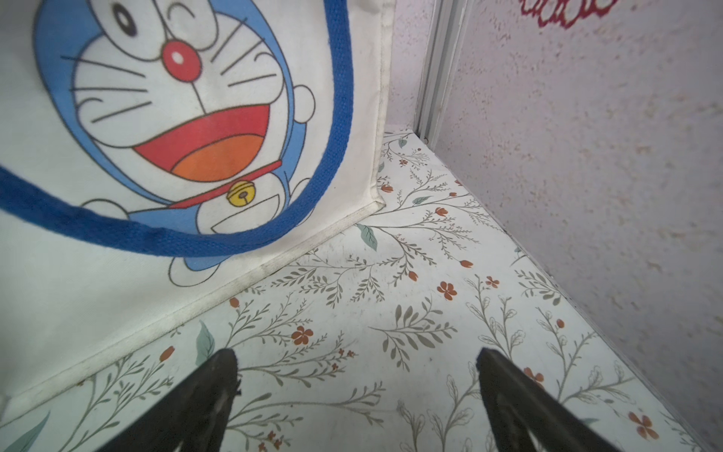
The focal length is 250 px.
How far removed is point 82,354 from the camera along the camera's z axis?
16.4 centimetres

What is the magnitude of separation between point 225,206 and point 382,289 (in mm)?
140

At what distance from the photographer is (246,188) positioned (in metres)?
0.18

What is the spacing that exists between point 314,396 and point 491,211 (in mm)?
343

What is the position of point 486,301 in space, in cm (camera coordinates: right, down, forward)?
(11.2, 6.5, 22.1)

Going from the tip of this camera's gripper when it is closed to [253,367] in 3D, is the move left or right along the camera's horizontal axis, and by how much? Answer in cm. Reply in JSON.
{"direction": "left", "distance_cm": 7.4}

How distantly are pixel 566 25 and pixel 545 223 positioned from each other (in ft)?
0.64

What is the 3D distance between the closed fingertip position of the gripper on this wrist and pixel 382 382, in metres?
0.10

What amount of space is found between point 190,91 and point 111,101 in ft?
0.12

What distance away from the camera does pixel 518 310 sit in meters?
0.21

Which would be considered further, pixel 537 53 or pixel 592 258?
pixel 537 53

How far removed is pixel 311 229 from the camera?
247mm

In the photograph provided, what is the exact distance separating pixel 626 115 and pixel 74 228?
0.40m

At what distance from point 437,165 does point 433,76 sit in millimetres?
173

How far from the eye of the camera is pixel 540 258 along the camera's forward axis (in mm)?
315

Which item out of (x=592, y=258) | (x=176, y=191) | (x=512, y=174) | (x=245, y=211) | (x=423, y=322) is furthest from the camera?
(x=512, y=174)

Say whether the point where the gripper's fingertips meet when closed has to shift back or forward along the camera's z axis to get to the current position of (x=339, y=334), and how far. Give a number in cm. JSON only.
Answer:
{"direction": "forward", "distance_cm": 10.0}

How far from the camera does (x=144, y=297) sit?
17.4 cm

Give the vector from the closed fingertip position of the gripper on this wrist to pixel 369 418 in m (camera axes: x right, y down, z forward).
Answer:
(0.006, 0.066, 0.065)

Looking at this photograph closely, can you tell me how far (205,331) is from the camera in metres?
0.19

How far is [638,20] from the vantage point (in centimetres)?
20.5

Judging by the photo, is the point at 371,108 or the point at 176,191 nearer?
the point at 176,191

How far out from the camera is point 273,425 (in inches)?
6.08

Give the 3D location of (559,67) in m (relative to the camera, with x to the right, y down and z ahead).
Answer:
(0.214, -0.152, 0.268)

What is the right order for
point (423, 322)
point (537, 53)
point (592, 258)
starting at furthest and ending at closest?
1. point (537, 53)
2. point (592, 258)
3. point (423, 322)

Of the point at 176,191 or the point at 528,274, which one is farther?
the point at 528,274

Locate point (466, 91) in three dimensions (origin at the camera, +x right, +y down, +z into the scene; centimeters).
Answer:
(17.4, -19.5, 40.7)
